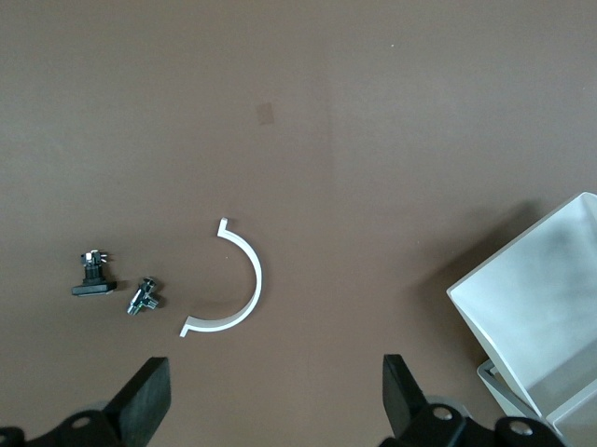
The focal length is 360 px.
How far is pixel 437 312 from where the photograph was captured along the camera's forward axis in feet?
2.010

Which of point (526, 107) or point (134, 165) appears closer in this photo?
point (134, 165)

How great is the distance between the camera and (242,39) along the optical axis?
509 mm

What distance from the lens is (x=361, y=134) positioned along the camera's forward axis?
1.802 ft

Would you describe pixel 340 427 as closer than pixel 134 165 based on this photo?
No

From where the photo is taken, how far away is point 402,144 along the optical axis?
0.558 m

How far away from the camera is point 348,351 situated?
1.996 feet

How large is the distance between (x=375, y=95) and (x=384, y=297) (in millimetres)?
321

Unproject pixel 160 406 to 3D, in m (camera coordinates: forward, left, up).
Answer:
(0.141, 0.055, -0.071)

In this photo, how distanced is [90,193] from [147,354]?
26.5 centimetres

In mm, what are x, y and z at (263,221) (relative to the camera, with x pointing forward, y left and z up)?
(557, 58, 10)

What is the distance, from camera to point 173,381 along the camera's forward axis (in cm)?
58.6

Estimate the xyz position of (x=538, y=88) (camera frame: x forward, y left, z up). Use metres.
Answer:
(0.564, -0.374, 0.219)

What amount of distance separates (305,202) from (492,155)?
309 mm

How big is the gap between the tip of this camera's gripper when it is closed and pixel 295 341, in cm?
45.0

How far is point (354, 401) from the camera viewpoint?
2.054ft

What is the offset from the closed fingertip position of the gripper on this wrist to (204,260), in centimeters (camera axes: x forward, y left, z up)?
(39.4, 13.9, 1.2)

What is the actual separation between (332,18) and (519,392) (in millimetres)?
603

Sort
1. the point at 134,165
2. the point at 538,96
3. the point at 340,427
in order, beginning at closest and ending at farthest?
the point at 134,165 < the point at 538,96 < the point at 340,427

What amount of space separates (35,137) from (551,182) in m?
0.795

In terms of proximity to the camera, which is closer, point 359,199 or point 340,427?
point 359,199

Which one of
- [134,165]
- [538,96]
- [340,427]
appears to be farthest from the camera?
[340,427]

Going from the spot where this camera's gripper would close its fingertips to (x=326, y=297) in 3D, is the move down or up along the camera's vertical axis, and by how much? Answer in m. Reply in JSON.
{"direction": "down", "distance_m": 0.052}

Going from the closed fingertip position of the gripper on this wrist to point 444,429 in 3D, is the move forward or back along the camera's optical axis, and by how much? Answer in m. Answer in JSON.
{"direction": "back", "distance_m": 0.067}

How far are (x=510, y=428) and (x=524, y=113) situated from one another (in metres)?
0.607

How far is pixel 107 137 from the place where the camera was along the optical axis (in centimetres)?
51.4

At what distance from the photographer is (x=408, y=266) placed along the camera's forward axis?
1.947 ft
